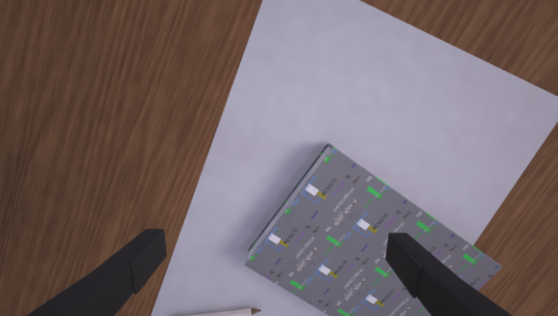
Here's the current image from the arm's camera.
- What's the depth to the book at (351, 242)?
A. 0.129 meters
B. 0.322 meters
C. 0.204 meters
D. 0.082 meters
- C
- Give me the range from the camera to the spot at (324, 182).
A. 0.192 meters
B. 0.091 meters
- A
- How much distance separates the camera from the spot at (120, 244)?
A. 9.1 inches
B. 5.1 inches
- A
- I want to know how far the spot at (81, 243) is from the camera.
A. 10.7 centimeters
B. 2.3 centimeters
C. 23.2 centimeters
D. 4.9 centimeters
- C
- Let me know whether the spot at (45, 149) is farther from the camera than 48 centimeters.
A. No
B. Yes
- A
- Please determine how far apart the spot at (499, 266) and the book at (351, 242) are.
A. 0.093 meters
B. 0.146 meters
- B
